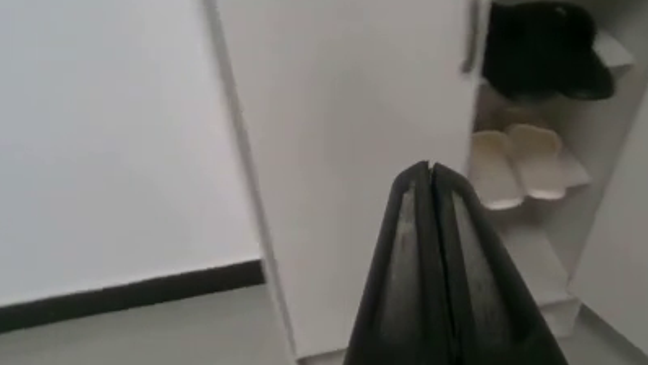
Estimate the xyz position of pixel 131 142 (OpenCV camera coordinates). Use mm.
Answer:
(-254, -52, 747)

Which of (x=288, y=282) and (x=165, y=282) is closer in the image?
(x=288, y=282)

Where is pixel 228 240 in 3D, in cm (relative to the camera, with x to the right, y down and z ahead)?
(-15.3, 9.5, 89.3)

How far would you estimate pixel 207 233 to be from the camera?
0.877 meters

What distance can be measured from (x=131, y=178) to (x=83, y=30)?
220 mm

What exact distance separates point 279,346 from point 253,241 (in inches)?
6.93

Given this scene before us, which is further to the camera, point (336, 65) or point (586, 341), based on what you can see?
point (586, 341)

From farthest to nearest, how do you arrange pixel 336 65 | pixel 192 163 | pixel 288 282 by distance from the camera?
pixel 192 163
pixel 288 282
pixel 336 65

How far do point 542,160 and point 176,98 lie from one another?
1.594ft

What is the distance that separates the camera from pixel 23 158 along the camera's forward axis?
74.2cm

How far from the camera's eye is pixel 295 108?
0.450 meters

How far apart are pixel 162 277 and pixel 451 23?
680 mm

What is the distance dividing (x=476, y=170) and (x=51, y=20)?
52.6 cm

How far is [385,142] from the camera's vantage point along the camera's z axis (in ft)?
1.624

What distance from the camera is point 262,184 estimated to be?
1.635 ft

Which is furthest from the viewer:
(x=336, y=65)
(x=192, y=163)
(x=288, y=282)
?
(x=192, y=163)

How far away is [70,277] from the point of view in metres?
0.894

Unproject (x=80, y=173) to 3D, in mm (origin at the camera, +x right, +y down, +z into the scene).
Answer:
(-328, -11, 769)

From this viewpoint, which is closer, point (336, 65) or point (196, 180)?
point (336, 65)

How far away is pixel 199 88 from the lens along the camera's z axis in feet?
2.324

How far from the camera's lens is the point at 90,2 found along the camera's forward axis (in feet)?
2.054

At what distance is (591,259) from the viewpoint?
68.2cm

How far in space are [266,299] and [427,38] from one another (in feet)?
2.063
